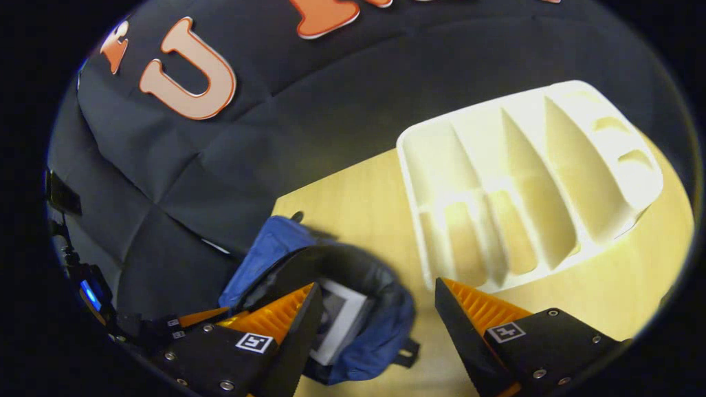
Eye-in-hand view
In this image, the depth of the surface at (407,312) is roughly 294 mm.
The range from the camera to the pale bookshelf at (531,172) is 297 mm.
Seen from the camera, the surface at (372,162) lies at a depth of 613 mm.
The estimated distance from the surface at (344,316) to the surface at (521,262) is 295 mm.
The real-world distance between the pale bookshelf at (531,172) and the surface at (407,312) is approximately 346 mm.
